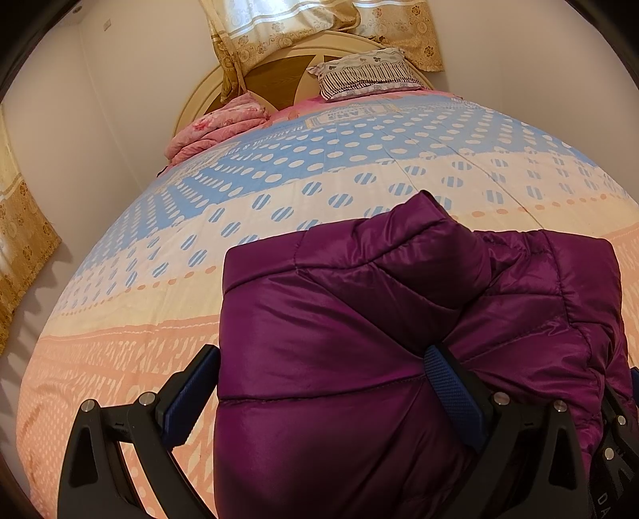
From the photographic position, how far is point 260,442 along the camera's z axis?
63 mm

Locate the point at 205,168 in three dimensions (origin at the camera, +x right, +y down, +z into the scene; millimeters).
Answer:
(-329, -305, 598)

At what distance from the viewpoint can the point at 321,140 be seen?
44.3cm

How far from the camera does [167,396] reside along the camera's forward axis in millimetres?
62

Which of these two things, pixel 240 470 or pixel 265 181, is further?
pixel 265 181

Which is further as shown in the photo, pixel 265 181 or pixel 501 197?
pixel 265 181

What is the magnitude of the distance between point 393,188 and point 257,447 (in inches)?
10.02

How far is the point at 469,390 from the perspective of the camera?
62 millimetres

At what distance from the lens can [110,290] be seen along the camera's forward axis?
11.47 inches

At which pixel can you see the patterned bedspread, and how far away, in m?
(279, 191), 0.312 m

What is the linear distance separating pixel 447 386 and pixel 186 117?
183.6 centimetres

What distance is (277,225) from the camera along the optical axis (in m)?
0.251

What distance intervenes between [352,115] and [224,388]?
2.332ft

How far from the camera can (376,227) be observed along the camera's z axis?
8.1 cm

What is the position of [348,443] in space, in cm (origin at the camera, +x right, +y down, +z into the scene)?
(0.8, 5.3, 6.4)

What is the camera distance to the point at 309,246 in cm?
8.7

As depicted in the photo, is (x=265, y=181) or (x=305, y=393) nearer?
(x=305, y=393)

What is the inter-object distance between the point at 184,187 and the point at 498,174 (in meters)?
0.641
